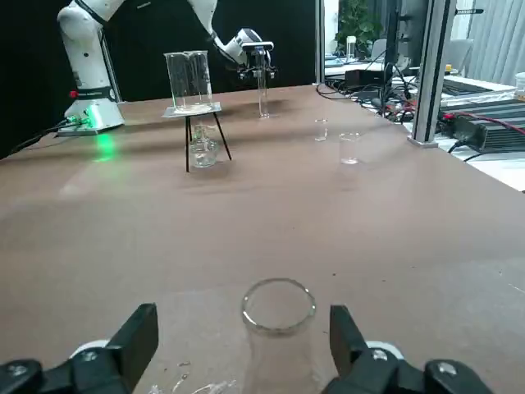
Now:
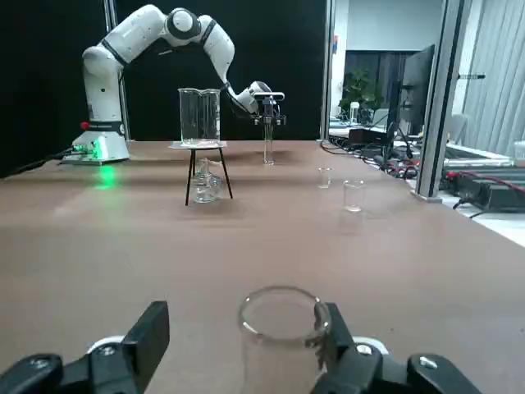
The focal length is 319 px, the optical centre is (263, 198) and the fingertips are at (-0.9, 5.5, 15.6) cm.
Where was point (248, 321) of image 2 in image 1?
[248, 313]
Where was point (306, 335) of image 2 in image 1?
[303, 319]
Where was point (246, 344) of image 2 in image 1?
[250, 332]
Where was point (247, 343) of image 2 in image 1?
[250, 332]
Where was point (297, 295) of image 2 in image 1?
[290, 286]
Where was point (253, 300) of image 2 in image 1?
[252, 294]
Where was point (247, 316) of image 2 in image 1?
[247, 309]
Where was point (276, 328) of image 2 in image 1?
[275, 316]
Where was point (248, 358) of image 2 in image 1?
[254, 343]
